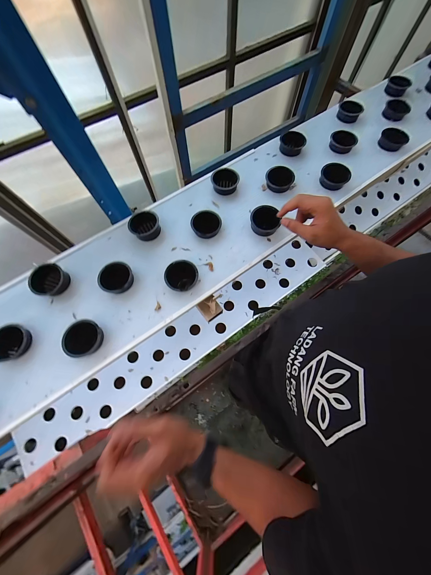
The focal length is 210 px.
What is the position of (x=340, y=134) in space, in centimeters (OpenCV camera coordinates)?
(36.8, -44.9, 61.7)

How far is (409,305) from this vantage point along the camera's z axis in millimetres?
370

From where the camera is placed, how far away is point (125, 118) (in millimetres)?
1047

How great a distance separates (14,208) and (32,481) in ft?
3.446

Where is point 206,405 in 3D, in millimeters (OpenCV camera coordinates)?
(-54, 719, 1286)

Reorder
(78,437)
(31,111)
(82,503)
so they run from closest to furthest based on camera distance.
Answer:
1. (31,111)
2. (82,503)
3. (78,437)

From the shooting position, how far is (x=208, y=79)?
1141 mm

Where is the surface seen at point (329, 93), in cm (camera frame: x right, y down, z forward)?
(76.9, -130.6, 141.7)

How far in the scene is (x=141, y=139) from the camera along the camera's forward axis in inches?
82.56

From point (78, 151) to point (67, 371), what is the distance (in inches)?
18.94

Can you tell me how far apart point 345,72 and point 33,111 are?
71.78 inches

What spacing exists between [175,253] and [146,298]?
5.14 inches

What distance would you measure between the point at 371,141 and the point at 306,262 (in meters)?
0.760

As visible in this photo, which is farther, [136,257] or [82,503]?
[82,503]

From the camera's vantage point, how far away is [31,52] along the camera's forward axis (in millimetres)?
338

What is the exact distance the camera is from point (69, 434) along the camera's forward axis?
1.057 metres

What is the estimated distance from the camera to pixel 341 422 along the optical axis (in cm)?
16.1

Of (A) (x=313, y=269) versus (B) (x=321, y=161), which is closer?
(B) (x=321, y=161)

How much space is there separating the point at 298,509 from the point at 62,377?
46.2cm

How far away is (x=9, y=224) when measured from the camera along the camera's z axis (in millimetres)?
988

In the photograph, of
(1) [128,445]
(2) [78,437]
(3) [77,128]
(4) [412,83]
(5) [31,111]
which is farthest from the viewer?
(2) [78,437]

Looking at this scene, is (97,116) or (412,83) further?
(97,116)

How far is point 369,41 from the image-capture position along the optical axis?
4.728ft
